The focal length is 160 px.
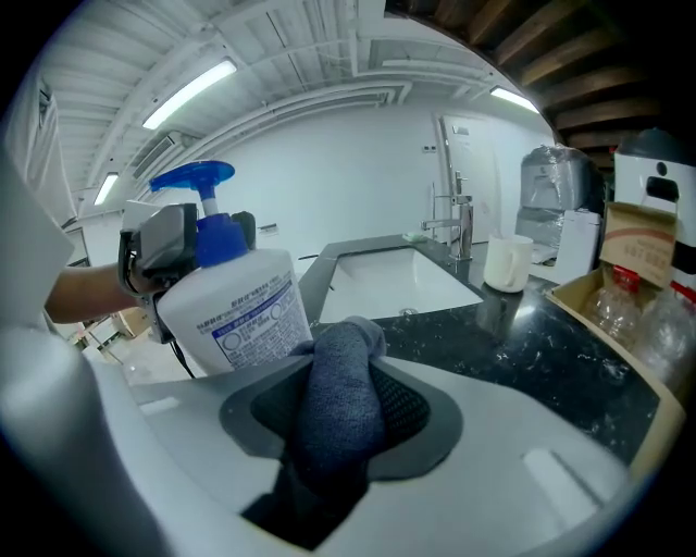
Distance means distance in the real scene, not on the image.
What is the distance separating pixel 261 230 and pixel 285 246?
477 mm

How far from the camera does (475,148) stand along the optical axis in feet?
5.724

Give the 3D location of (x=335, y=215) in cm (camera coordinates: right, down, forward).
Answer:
(-12.8, -84.7, 230.0)

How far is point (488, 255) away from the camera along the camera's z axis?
0.816 feet

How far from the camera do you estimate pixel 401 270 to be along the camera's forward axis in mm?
620

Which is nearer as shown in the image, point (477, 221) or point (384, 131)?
point (384, 131)

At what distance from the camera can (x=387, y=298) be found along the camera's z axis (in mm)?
546

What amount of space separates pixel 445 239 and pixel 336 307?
254.5cm

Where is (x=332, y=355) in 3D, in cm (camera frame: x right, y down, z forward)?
(-0.7, 4.4, 8.3)

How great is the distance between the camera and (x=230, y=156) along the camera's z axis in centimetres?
197.3

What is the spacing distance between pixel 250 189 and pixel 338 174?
1.382 metres

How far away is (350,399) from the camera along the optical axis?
6.4 centimetres

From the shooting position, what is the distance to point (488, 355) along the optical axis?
0.141 meters

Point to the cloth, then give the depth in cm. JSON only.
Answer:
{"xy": [336, 419], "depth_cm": 5.7}

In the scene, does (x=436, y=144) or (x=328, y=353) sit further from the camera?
(x=436, y=144)

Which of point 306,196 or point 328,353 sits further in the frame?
point 306,196

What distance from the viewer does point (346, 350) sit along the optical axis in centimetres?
8.6

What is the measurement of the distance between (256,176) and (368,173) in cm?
167.9
